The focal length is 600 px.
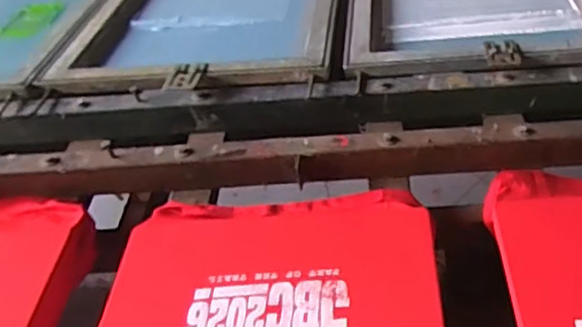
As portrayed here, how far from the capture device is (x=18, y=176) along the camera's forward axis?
2.967ft

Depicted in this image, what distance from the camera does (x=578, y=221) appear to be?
0.747 metres

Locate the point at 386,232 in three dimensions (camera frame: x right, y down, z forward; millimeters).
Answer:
(125, 89, 762)

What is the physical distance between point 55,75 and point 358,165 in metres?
0.502

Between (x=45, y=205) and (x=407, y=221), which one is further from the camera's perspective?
(x=45, y=205)

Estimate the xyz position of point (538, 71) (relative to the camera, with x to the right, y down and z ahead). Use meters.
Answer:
(0.382, -0.142, 0.885)

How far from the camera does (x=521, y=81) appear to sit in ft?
2.899

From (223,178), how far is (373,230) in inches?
9.41

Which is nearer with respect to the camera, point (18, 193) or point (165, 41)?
point (18, 193)

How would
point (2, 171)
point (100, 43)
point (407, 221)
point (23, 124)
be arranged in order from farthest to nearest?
point (100, 43) > point (23, 124) > point (2, 171) > point (407, 221)

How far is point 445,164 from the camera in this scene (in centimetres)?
82.3

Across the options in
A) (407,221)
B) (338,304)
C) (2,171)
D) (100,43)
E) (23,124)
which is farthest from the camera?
(100,43)

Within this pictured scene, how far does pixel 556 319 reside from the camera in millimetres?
631

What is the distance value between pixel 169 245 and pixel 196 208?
69 mm

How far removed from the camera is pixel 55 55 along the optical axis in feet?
3.498

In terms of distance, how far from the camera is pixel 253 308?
0.713 m

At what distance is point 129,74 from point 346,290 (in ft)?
1.691

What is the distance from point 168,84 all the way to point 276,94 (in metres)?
0.162

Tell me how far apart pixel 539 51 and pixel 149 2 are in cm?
75.8

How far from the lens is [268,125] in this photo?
944 mm

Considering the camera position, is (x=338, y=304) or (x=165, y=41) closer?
(x=338, y=304)

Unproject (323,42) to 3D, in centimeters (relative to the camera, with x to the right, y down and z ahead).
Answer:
(5.8, -19.8, 99.1)

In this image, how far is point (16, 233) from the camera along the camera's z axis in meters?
0.881
